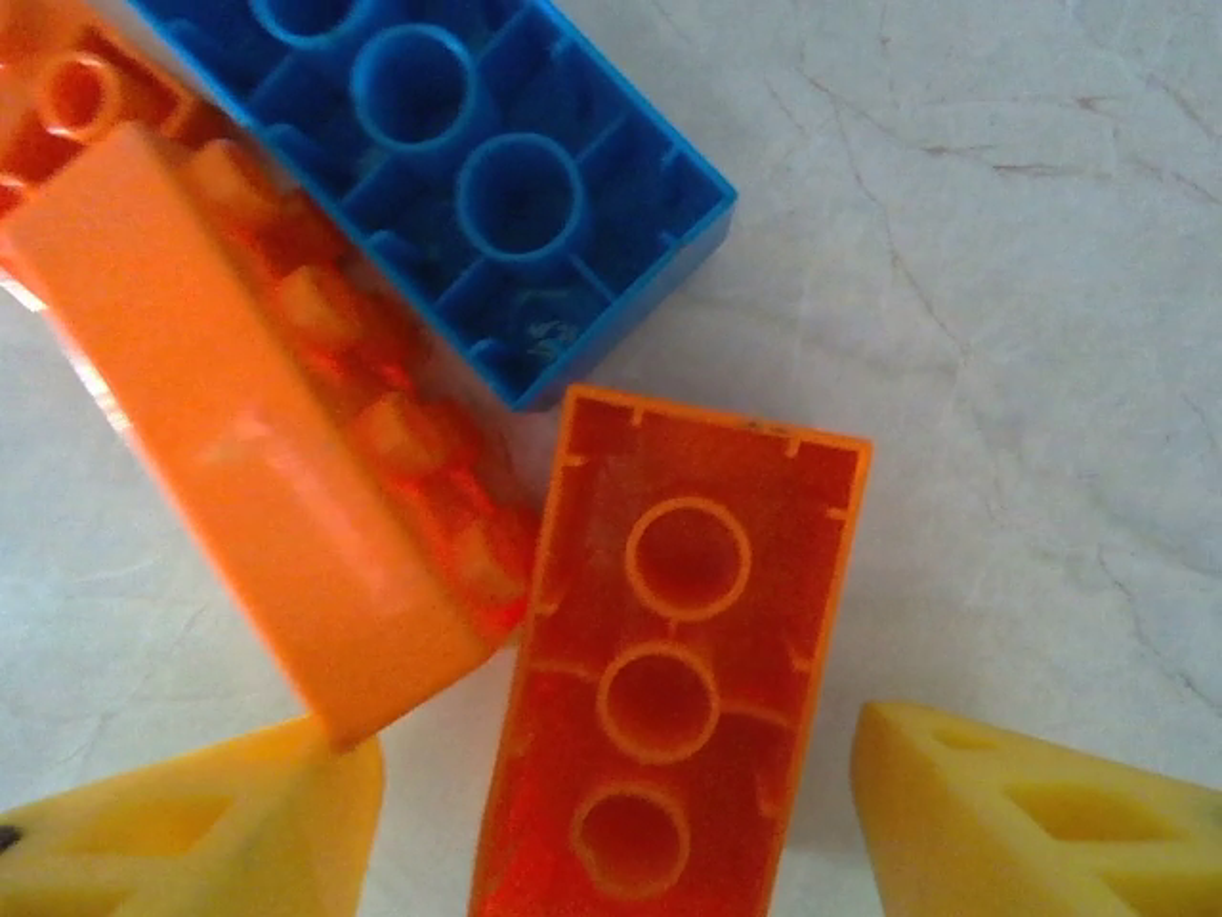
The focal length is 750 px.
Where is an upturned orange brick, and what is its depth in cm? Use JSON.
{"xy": [669, 688], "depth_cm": 8.5}
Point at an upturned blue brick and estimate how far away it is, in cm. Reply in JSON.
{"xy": [459, 172], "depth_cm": 8.4}
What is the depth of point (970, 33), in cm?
9.2
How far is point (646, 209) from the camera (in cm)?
8.3
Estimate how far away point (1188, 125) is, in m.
0.09
